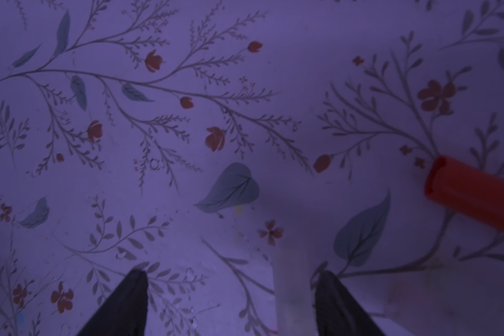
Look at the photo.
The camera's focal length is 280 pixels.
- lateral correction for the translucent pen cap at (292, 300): right
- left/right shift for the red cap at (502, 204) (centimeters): right: 9.0
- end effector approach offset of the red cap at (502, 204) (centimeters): 0.9
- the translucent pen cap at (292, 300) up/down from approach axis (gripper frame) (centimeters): down: 3.1
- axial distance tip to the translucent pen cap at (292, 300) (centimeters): 1.5
